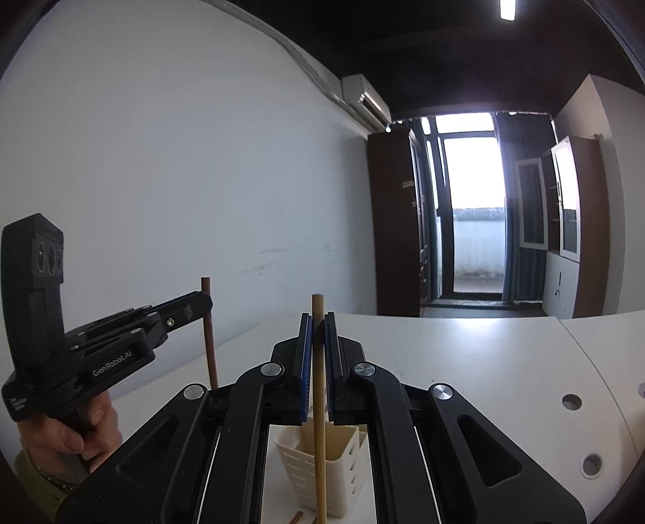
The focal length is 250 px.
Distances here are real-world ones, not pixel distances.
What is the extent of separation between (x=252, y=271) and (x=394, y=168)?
5.479 ft

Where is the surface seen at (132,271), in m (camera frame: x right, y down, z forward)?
(-0.581, 0.026, 0.591)

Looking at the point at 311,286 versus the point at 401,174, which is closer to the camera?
the point at 311,286

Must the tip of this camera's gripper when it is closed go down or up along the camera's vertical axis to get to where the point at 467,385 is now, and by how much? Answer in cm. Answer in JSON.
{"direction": "down", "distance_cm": 23.8}

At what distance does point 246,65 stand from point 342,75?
1238 mm

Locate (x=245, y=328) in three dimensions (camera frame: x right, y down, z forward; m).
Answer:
(-0.331, 0.279, 1.000)

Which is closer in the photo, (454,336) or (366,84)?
(454,336)

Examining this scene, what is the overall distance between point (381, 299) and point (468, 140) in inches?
92.36

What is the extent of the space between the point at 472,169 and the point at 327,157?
218.4 centimetres

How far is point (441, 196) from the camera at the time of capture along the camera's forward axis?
287.4 centimetres

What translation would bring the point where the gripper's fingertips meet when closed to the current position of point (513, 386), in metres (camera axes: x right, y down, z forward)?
(0.421, 0.238, 0.246)

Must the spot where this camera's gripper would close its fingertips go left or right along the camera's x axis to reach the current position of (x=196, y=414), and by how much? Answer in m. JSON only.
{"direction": "left", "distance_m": 0.038}

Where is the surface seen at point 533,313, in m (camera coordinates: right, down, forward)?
(2.422, 0.581, 2.036)

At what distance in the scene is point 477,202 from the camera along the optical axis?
2.655 m

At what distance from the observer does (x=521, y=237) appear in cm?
220.4

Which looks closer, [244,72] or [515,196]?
[244,72]

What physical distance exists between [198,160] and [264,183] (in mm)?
368

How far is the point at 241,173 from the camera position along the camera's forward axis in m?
0.968

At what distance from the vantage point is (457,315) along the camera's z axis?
98.56 inches

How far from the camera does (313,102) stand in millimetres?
1423

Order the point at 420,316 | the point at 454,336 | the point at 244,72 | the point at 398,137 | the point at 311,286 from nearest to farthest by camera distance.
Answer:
the point at 454,336, the point at 244,72, the point at 311,286, the point at 398,137, the point at 420,316

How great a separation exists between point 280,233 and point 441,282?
259.9 centimetres

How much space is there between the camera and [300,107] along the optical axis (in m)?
1.299

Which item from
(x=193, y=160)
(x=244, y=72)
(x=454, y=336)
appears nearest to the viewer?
(x=454, y=336)

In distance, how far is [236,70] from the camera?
85.5 centimetres

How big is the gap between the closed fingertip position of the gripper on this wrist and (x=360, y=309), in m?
2.018

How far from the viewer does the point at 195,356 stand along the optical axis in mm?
776
